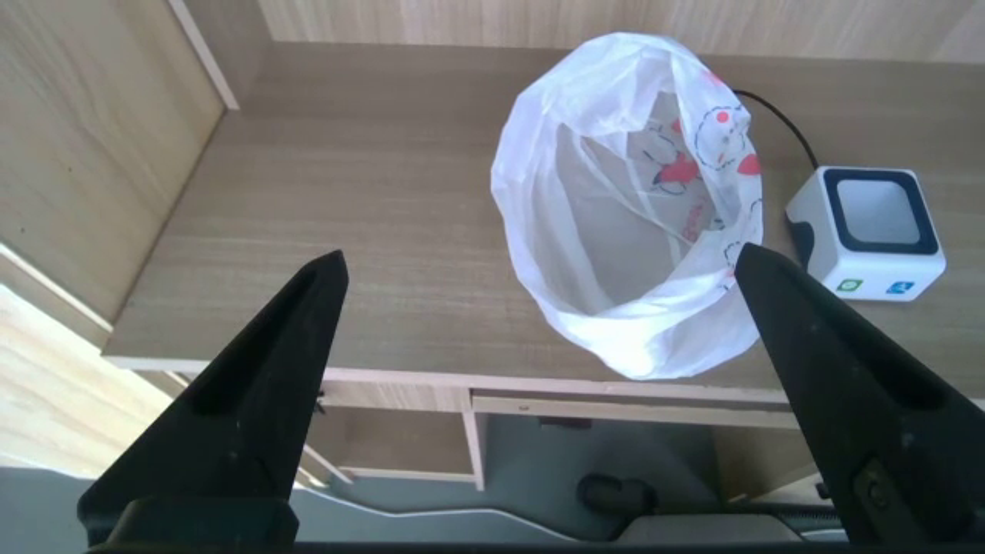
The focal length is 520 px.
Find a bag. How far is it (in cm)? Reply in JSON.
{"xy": [627, 186], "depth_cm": 54.3}
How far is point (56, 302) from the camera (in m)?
0.414
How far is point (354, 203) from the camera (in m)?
0.536
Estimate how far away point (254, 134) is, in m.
0.593
